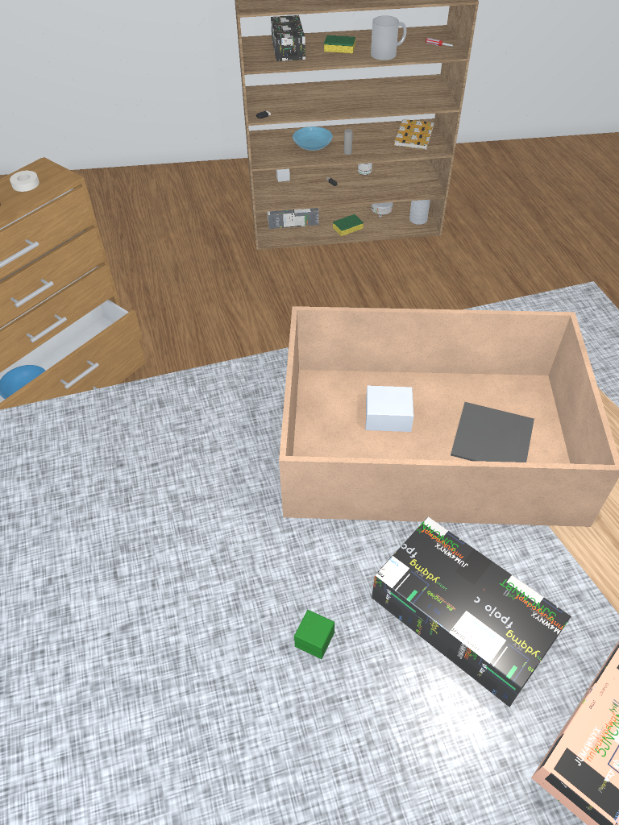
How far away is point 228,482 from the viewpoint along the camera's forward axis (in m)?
0.90

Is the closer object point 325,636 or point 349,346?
point 325,636

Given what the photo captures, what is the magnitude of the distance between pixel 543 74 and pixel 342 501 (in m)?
2.78

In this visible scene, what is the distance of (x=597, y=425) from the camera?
823 millimetres

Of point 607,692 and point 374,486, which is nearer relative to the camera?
point 607,692

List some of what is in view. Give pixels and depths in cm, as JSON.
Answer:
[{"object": "box", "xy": [389, 408], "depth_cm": 93.1}, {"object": "block", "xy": [314, 634], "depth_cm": 73.8}]

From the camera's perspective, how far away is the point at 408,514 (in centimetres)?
85.1

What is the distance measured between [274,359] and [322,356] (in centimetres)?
8.4

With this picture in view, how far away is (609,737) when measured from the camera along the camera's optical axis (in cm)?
65.7

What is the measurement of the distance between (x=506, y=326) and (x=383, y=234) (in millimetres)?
1829

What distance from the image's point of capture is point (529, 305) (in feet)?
3.68

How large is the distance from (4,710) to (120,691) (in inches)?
4.69

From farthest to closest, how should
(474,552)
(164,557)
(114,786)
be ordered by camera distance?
1. (164,557)
2. (474,552)
3. (114,786)

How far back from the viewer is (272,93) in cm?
239.9

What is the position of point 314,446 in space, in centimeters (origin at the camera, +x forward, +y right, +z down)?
(93.6, 0.7, 4.6)

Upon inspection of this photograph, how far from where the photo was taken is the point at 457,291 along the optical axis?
2.48m

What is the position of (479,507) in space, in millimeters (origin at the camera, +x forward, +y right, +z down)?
(832, 204, 114)

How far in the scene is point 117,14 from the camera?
2581 millimetres
